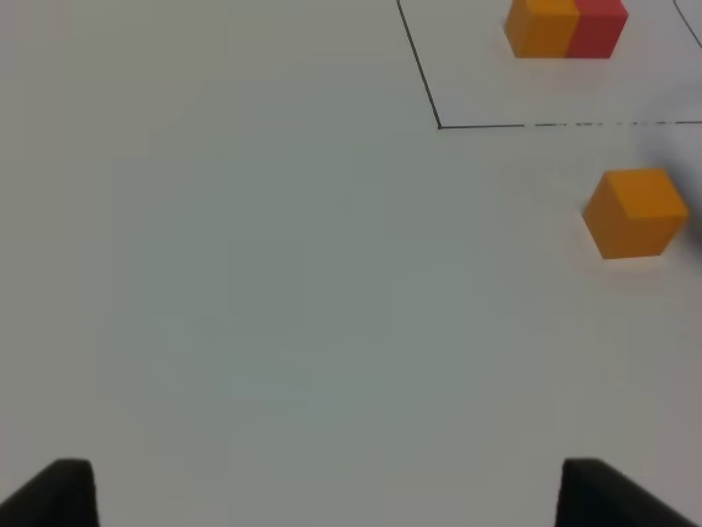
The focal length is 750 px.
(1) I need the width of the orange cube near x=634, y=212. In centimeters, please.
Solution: The orange cube near x=634, y=212: about 5.1 cm.
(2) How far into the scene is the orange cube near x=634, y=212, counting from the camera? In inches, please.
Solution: Looks like 14.5 in.
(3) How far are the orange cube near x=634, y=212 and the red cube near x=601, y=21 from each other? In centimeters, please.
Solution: Approximately 17.9 cm.
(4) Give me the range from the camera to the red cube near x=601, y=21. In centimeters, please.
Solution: 48.4 cm, roughly.
